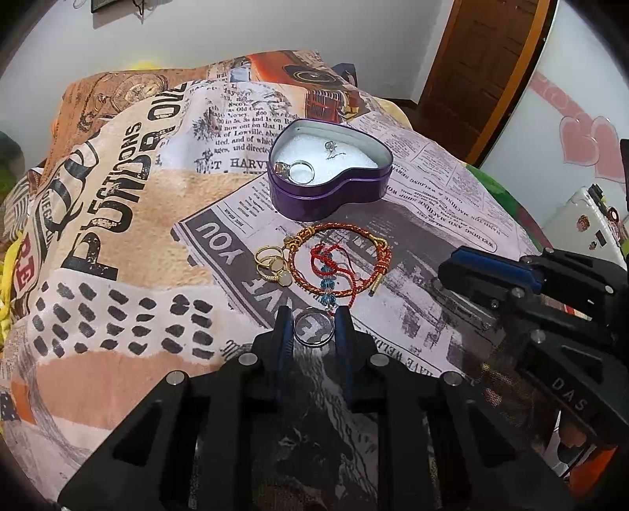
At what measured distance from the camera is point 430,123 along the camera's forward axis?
5.528 feet

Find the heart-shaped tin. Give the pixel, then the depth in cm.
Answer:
(329, 193), 16.1 cm

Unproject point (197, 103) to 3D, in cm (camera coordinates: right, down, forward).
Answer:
(-12.5, -16.0, 19.8)

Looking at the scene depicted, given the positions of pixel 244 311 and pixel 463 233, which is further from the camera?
pixel 463 233

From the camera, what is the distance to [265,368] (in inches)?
3.01

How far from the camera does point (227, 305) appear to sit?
4.87 inches

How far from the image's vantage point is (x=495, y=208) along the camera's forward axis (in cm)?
21.0

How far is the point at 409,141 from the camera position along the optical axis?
252 millimetres

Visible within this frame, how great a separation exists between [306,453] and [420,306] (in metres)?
0.10

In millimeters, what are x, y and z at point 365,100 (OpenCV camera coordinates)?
(83, -258, 341)

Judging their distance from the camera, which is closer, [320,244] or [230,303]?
[230,303]

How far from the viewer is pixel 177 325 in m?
0.10

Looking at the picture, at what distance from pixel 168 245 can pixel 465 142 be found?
2.02 metres

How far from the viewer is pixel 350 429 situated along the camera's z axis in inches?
3.44

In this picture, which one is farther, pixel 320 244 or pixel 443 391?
pixel 320 244

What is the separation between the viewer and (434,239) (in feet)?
0.53

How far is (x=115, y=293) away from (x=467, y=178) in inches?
13.48

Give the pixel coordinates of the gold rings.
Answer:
(271, 264)

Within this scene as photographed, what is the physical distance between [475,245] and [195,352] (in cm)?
19.7
